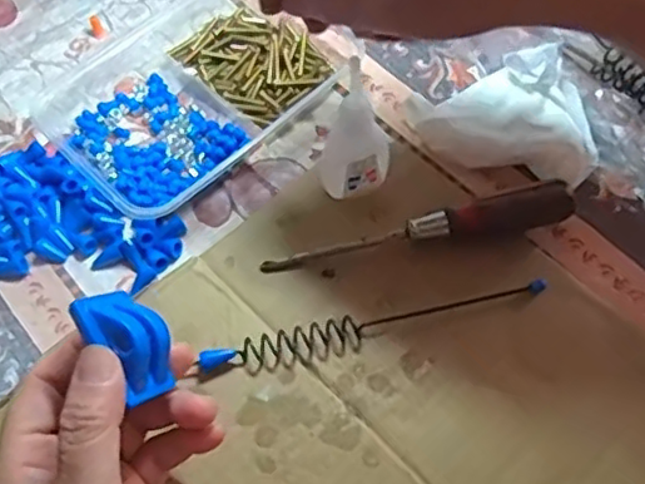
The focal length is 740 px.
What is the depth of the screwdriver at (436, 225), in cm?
37.1
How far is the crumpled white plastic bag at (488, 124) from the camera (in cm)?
39.2
